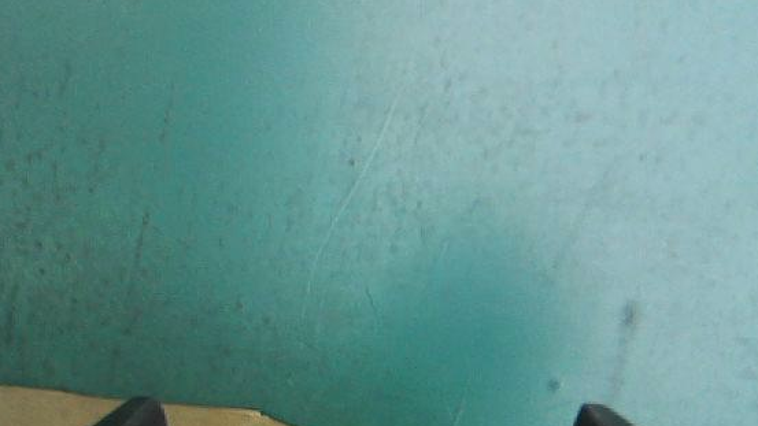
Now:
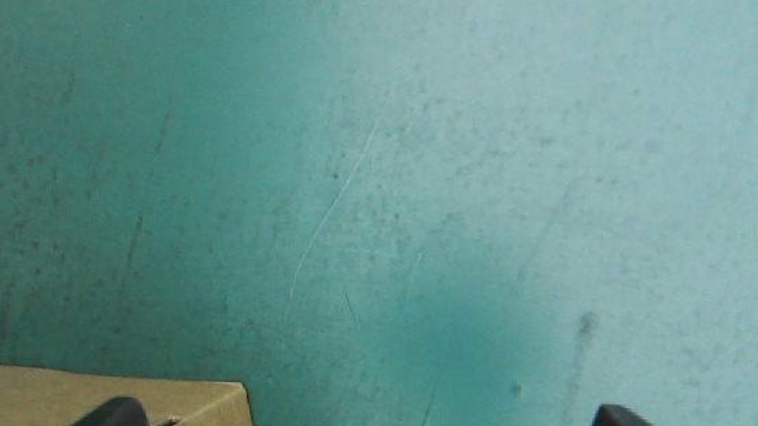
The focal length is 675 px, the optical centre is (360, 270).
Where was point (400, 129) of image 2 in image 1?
[421, 109]
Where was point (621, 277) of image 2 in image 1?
[667, 263]
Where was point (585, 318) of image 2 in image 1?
[629, 307]
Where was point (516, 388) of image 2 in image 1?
[553, 384]
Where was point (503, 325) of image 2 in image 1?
[538, 318]
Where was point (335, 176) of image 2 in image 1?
[351, 162]
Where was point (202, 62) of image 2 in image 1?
[204, 43]
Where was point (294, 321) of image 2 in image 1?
[312, 318]
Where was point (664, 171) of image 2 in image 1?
[713, 145]
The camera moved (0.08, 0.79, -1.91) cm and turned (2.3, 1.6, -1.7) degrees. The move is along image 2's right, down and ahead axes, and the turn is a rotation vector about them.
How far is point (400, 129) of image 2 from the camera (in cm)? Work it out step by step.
In image 1: (421, 109)
Lens distortion: small
With the camera's turn undone = (421, 109) rotated by (-2.3, -1.6, 1.7) degrees = (406, 139)
Parallax in y = 139 - 129 = 10 px
Pixels from centre = 139 - 270 = -131 px
Depth = (focal length * move down - pixels from centre * move ahead) / parallax = (675 * 0.79 - (-131) * (-1.91)) / 10 = (533.25 - 250.21) / 10 = 283.04 / 10 = 28.3 cm
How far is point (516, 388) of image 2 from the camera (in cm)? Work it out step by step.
In image 1: (553, 384)
Lens distortion: small
With the camera's turn undone = (553, 384) rotated by (-2.3, -1.6, 1.7) degrees = (530, 417)
Parallax in y = 417 - 388 = 29 px
Pixels from centre = 417 - 270 = 147 px
Depth = (focal length * move down - pixels from centre * move ahead) / parallax = (675 * 0.79 - 147 * (-1.91)) / 29 = (533.25 - (-280.77)) / 29 = 814.02 / 29 = 28.1 cm
